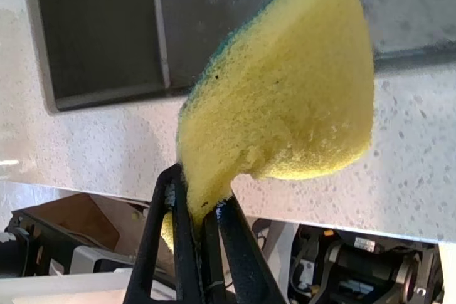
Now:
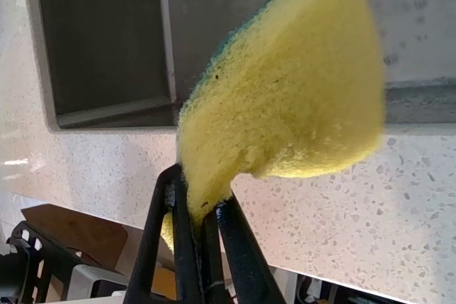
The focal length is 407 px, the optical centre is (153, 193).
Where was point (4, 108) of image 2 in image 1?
[1, 95]
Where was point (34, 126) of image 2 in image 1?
[33, 111]
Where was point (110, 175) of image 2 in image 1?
[111, 150]
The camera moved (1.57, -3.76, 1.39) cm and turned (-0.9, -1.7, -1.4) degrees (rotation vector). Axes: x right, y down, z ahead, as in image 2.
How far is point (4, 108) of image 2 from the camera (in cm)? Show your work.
Match in image 1: (1, 95)
Lens distortion: small
Without the rotation = (1, 95) rotated by (0.9, 1.7, 1.4) degrees = (17, 86)
Shift in y = 86 − 108 = -22 px
Pixels from centre = 86 − 193 = -107 px
Depth = (focal length × move down − pixels from centre × move ahead) / shift = (407 × (-3.76) − (-107) × 1.39) / (-22) = (-1530.32 − (-148.73)) / (-22) = -1381.59 / (-22) = 62.8 cm
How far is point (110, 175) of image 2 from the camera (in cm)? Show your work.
Match in image 1: (111, 150)
Lens distortion: small
Without the rotation = (111, 150) rotated by (0.9, 1.7, 1.4) degrees = (124, 143)
Shift in y = 143 − 175 = -32 px
Pixels from centre = 143 − 193 = -50 px
Depth = (focal length × move down − pixels from centre × move ahead) / shift = (407 × (-3.76) − (-50) × 1.39) / (-32) = (-1530.32 − (-69.5)) / (-32) = -1460.82 / (-32) = 45.7 cm
